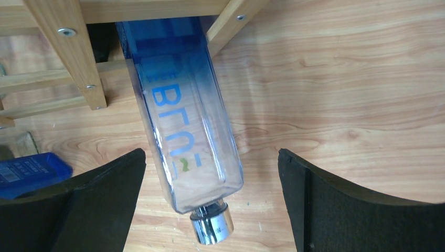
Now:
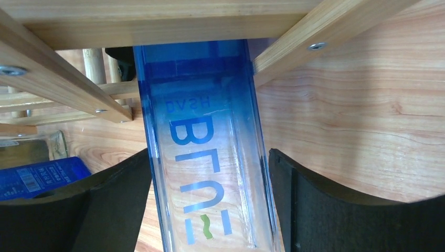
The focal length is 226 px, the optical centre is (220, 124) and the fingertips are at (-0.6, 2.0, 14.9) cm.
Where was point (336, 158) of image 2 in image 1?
[271, 104]
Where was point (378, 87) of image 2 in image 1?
[290, 51]
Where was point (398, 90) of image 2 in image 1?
[301, 51]
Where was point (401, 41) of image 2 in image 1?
[299, 19]
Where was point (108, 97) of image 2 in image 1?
[97, 74]
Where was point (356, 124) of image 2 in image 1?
[280, 78]
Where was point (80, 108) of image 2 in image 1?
[77, 81]
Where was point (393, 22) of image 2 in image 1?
[294, 7]
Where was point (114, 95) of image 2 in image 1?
[100, 73]
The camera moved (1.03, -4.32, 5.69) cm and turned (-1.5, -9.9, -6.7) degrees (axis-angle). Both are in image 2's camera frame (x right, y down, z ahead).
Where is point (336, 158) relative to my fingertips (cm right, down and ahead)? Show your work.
Match in image 1: (271, 104)
Lens distortion: small
Without the rotation = (271, 104) rotated by (1.5, 9.9, 6.7) degrees = (317, 106)
Disparity in y = 106 - 158 = -52 px
Pixels from centre = 106 - 124 = -18 px
Depth = (focal length · move down - pixels from centre · move ahead) / disparity = (226 · (-4.32) - (-18) · 5.69) / (-52) = (-976.32 - (-102.42)) / (-52) = -873.9 / (-52) = 16.8 cm
Right of the camera = (x - centre x) · depth / focal length = (336 - 220) · 16.8 / 226 = 8.6 cm
Down from the camera = (y - centre y) · depth / focal length = (158 - 124) · 16.8 / 226 = 2.5 cm
From the fingertips = (right, down, depth) - fingertips = (8.6, 2.5, 16.8) - (-0.6, 2.0, 14.9) = (9.2, 0.5, 1.9) cm
If I closed now, would that point be between the fingertips? no
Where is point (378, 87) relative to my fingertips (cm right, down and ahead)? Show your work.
Match in image 1: (290, 51)
Lens distortion: small
Without the rotation = (290, 51) rotated by (1.5, 9.9, 6.7) degrees = (346, 50)
Disparity in y = 50 - 87 = -37 px
Pixels from centre = 50 - 124 = -74 px
Depth = (focal length · move down - pixels from centre · move ahead) / disparity = (226 · (-4.32) - (-74) · 5.69) / (-37) = (-976.32 - (-421.06)) / (-37) = -555.26 / (-37) = 15.0 cm
Right of the camera = (x - centre x) · depth / focal length = (378 - 220) · 15.0 / 226 = 10.5 cm
Down from the camera = (y - centre y) · depth / focal length = (87 - 124) · 15.0 / 226 = -2.5 cm
From the fingertips = (right, down, depth) - fingertips = (10.5, -2.5, 15.0) - (-0.6, 2.0, 14.9) = (11.1, -4.5, 0.1) cm
If I closed now, would that point be between the fingertips? no
